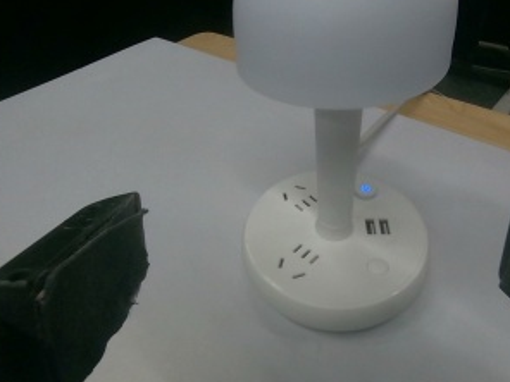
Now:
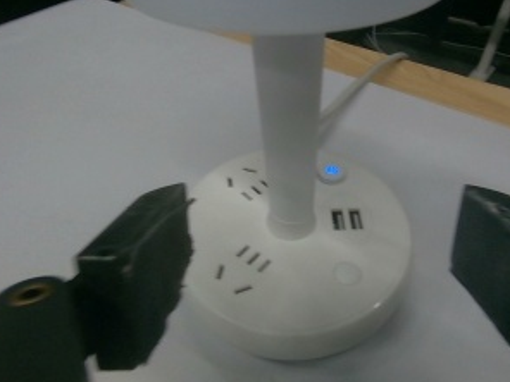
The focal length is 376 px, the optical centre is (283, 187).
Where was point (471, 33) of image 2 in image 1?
[502, 57]
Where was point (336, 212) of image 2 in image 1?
[369, 221]
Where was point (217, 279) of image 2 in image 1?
[279, 268]
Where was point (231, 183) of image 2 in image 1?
[286, 197]
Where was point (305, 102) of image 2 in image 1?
[349, 141]
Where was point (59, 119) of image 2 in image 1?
[141, 144]
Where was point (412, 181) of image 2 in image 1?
[432, 199]
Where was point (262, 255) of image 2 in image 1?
[312, 251]
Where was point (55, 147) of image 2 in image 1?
[141, 167]
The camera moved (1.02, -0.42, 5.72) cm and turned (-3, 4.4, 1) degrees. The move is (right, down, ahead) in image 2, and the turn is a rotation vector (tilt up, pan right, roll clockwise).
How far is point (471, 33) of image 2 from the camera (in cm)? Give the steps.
In image 1: (502, 57)
Lens distortion: small
With the camera's turn undone = (502, 57) rotated by (3, -4.4, -1) degrees = (466, 37)
Disparity in x = 466 - 471 = -5 px, too small to triangulate
Estimated depth: about 177.3 cm
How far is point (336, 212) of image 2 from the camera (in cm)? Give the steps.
In image 1: (369, 221)
Lens distortion: small
With the camera's turn undone = (369, 221) rotated by (3, -4.4, -1) degrees = (339, 200)
Disparity in y = 200 - 212 = -12 px
Pixels from centre = 200 - 187 = 13 px
Depth = (focal length * move down - pixels from centre * move ahead) / disparity = (376 * (-0.42) - 13 * 5.72) / (-12) = (-157.92 - 74.36) / (-12) = -232.28 / (-12) = 19.4 cm
